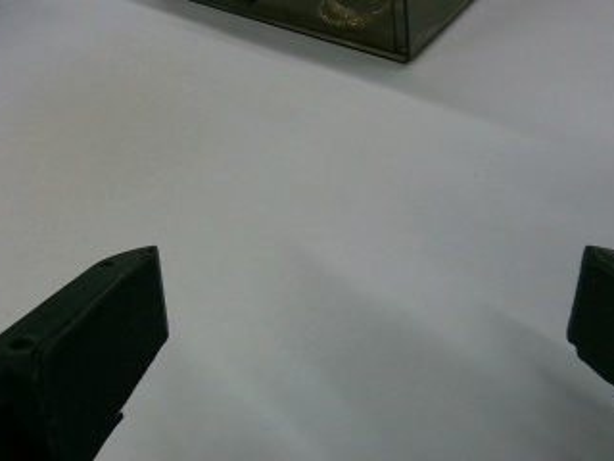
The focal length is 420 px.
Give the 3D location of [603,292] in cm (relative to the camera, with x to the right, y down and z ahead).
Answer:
(5.6, 1.2, 7.5)

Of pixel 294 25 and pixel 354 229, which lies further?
pixel 294 25

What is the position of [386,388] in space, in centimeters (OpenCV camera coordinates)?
(2.2, 4.4, 11.5)

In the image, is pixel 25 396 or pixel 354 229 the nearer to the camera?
pixel 25 396

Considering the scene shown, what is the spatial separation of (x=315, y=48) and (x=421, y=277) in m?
0.145

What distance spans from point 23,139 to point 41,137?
1.1 centimetres

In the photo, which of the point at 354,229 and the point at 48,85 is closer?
the point at 354,229

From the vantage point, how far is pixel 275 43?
232 mm

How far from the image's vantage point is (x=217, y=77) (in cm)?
22.6

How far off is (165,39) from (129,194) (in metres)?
0.130

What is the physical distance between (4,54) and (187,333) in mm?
299

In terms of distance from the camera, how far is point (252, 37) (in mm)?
242

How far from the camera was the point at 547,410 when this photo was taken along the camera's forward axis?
0.102 metres

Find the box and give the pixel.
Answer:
[373,18]

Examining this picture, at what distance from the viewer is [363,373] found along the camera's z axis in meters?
0.119

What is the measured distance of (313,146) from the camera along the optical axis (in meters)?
0.177

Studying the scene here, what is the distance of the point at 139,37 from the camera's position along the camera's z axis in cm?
27.6

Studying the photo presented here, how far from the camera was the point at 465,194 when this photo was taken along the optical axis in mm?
145
